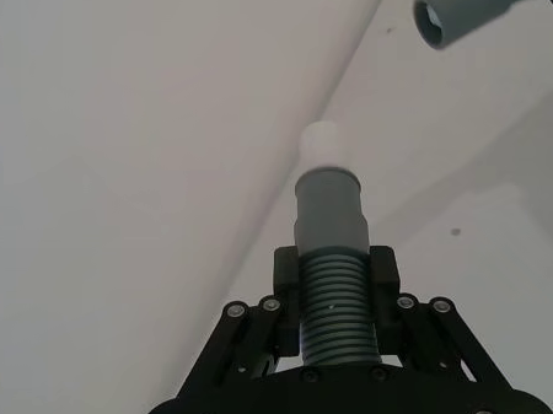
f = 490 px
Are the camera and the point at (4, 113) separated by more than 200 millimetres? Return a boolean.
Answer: true
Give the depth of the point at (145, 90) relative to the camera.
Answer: approximately 380 millimetres
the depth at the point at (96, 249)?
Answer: approximately 355 millimetres
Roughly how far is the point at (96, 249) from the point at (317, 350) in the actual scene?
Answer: approximately 259 millimetres
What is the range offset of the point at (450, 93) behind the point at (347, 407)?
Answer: approximately 289 millimetres
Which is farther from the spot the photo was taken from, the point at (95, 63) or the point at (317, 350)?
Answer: the point at (95, 63)
